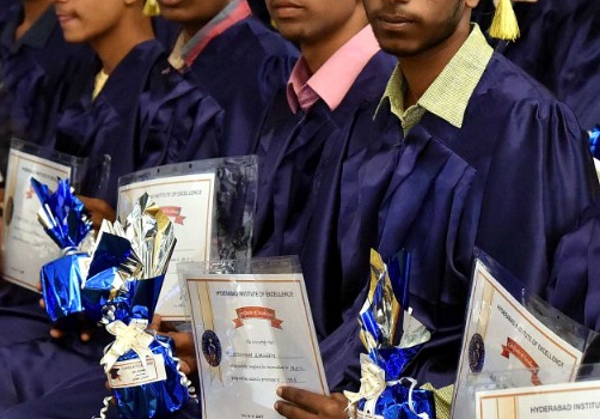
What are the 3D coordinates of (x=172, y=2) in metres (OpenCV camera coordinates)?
(-0.34, -0.55, 4.24)

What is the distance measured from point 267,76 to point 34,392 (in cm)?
102

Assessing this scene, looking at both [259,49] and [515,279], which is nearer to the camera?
[515,279]

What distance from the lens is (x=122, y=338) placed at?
329 centimetres

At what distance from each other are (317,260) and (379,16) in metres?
0.55

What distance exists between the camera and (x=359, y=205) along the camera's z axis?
3.27m

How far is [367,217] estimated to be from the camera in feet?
10.7

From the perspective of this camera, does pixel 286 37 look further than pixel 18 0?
No

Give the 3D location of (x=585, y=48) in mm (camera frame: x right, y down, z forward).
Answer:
(921, -521, 4989)

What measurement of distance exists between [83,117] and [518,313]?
7.43 ft

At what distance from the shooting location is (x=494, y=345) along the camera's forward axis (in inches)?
100

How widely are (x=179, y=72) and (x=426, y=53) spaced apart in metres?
1.14

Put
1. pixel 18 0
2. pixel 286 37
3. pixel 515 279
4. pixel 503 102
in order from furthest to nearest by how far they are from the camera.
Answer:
pixel 18 0
pixel 286 37
pixel 503 102
pixel 515 279

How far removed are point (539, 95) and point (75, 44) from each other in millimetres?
2171

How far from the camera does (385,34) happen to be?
10.6ft

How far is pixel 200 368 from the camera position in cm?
319

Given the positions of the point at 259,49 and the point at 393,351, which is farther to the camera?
the point at 259,49

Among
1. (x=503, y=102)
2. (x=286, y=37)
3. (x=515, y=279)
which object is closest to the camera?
(x=515, y=279)

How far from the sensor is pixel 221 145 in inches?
159

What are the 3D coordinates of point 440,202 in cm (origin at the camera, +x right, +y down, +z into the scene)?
(28, -1, 310)

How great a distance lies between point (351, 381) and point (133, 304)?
1.64ft

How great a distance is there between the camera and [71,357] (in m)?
3.87

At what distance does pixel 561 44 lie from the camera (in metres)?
5.10
